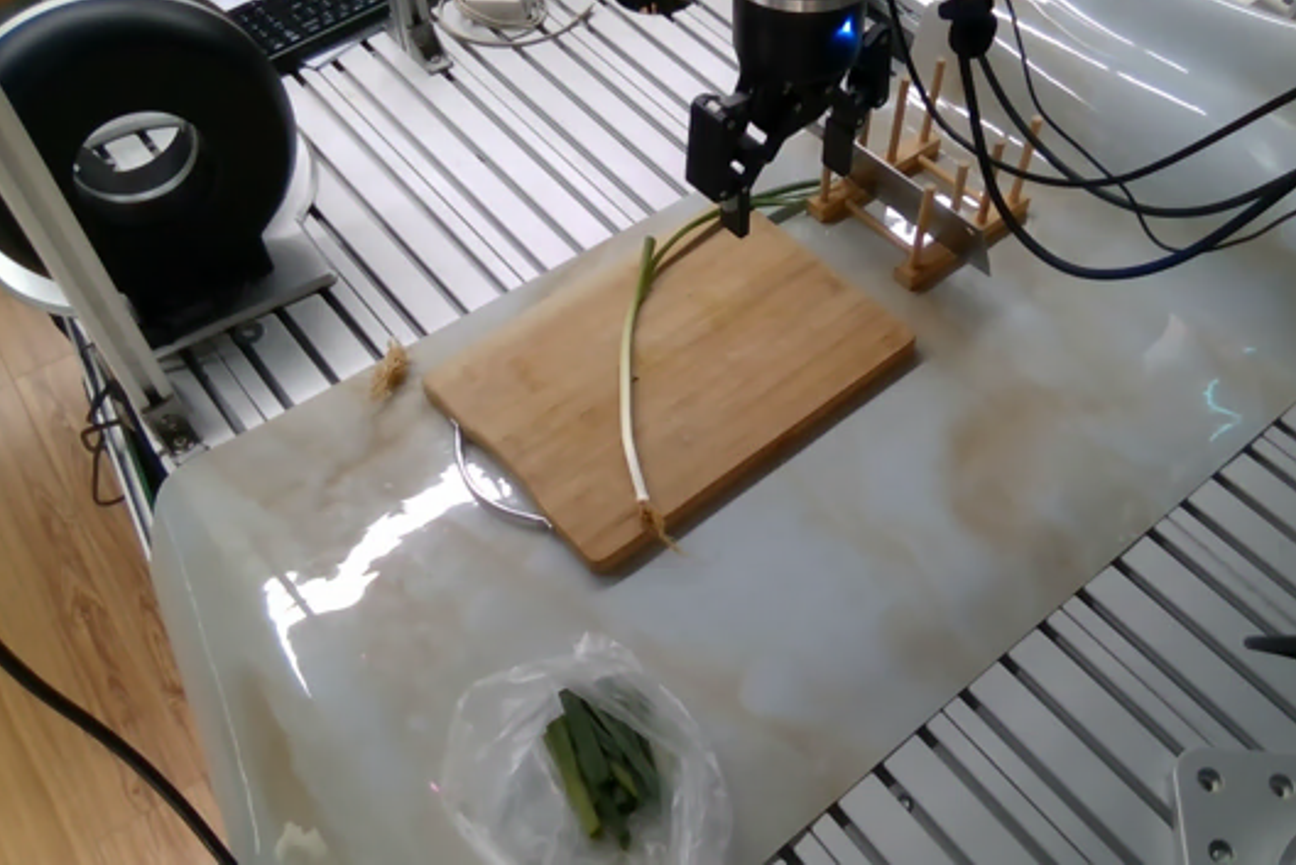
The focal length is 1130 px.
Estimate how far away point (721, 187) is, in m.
0.669
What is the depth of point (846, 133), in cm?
73.0
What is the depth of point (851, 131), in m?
0.729
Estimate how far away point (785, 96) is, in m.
0.659
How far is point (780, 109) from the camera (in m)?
0.660
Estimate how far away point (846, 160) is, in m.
0.746
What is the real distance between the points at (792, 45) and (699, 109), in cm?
6.4
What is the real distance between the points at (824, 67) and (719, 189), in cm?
9.4
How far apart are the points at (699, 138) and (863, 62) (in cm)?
12.8
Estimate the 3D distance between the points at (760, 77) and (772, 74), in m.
0.008
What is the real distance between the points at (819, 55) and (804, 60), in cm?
0.8
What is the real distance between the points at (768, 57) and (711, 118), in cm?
4.5
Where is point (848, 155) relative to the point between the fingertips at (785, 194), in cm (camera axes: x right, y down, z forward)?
4.2, -2.6, 0.0
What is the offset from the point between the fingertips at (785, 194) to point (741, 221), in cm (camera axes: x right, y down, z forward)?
-2.9, 2.4, -3.3
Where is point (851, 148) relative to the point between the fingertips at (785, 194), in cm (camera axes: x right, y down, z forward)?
4.3, -3.0, -0.3
